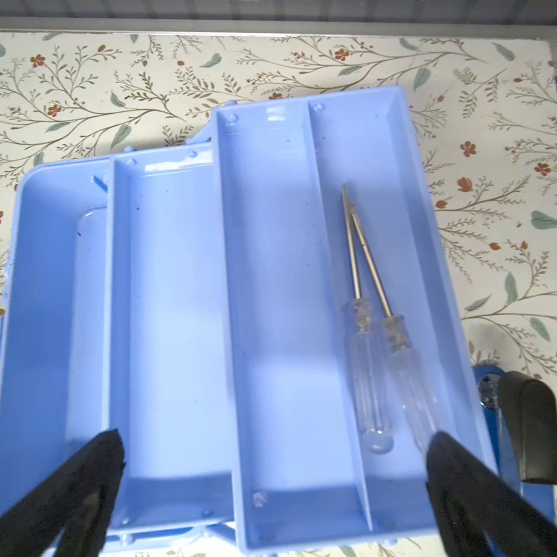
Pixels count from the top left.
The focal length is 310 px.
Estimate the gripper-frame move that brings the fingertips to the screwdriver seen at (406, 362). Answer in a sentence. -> It's 7.3 centimeters right, 3.0 centimeters down and 6.8 centimeters forward in the gripper's frame.
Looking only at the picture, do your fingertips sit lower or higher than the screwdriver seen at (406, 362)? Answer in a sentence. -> In the picture, the fingertips appear lower than the screwdriver seen at (406, 362).
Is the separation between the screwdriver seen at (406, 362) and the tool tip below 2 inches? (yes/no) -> no
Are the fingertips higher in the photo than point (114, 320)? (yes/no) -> No.
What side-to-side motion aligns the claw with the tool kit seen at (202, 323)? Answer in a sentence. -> I need to move sideways to line up with the tool kit seen at (202, 323), and the move is 4.9 centimeters left.
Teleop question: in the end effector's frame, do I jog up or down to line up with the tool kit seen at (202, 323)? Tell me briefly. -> Go down.
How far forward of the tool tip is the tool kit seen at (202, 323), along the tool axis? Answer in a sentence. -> The approach-axis offset between the TCP and the tool kit seen at (202, 323) is 12.2 centimeters.
